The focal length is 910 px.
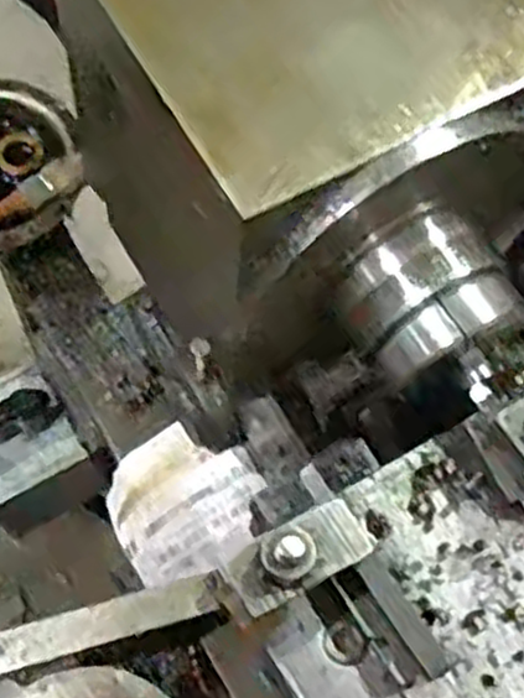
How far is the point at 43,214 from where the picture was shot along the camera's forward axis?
0.620 m

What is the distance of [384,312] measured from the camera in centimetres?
38.8

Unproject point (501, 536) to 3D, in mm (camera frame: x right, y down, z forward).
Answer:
(102, 80, 390)

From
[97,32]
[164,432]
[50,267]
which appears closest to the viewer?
[97,32]

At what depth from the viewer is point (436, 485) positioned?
39.8cm

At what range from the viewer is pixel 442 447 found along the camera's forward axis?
0.405 meters

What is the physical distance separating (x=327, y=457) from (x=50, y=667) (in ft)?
0.559

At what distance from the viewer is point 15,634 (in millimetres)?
382

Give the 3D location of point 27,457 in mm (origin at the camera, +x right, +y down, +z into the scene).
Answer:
(-172, 79, 655)

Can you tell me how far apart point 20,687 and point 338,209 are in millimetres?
242

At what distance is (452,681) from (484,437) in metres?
0.105

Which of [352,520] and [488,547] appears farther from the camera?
[488,547]

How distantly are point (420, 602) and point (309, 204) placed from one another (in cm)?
16.9

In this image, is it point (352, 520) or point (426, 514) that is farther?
point (426, 514)

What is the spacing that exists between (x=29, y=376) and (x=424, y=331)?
380 mm

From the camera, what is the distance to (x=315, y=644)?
368 mm

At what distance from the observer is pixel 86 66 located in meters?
0.476

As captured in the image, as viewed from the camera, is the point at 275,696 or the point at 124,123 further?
the point at 124,123

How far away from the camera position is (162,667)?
0.411m

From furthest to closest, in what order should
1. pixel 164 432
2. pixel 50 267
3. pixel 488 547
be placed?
pixel 50 267
pixel 164 432
pixel 488 547

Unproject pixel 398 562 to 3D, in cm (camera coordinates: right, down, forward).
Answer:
(5.8, 9.1, 38.4)

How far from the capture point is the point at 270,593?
0.333 meters

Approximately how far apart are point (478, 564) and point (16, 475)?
0.378 metres
